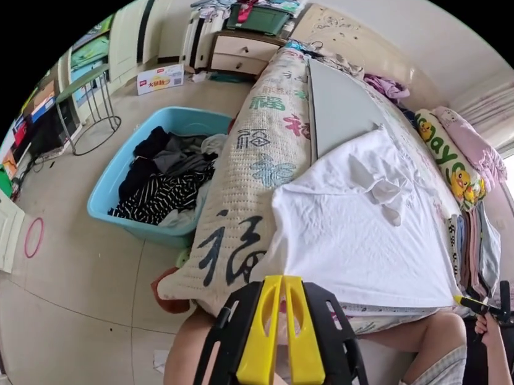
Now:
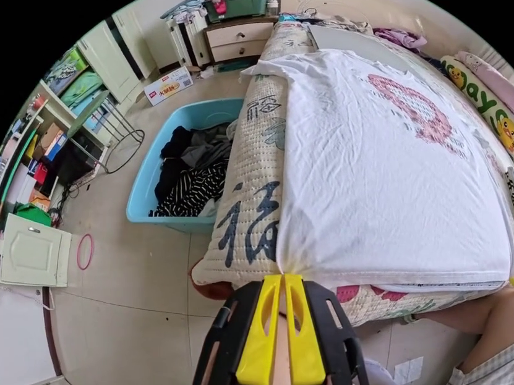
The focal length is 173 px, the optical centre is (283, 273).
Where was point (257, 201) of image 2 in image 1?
[241, 231]
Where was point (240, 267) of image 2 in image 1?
[218, 288]
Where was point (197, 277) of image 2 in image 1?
[165, 291]
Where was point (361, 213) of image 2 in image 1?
[323, 253]
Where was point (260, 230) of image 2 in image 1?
[242, 257]
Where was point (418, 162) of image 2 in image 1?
[372, 213]
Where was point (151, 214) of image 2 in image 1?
[111, 212]
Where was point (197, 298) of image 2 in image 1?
[144, 311]
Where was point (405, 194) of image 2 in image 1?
[358, 239]
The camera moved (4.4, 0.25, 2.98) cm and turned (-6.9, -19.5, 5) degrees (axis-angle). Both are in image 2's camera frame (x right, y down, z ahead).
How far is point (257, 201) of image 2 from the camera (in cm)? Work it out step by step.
Same point in image 1: (241, 231)
Lens distortion: small
With the camera's turn undone = (241, 231) rotated by (6.9, 19.5, -5) degrees = (296, 211)
Parallax in x = 296 - 257 = 39 px
Pixels from centre = 296 - 283 = 13 px
Depth = (focal length · move right - pixels from centre · move ahead) / parallax = (173 · 4.4 - 13 · 2.98) / 39 = (761.2 - 38.74) / 39 = 722.46 / 39 = 18.5 cm
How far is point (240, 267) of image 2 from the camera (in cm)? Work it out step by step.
Same point in image 1: (218, 288)
Lens distortion: small
With the camera's turn undone = (218, 288) rotated by (6.9, 19.5, -5) degrees = (280, 269)
Parallax in x = 280 - 240 = 40 px
Pixels from centre = 280 - 283 = -3 px
Depth = (focal length · move right - pixels from centre · move ahead) / parallax = (173 · 4.4 - (-3) · 2.98) / 40 = (761.2 - (-8.94)) / 40 = 770.14 / 40 = 19.3 cm
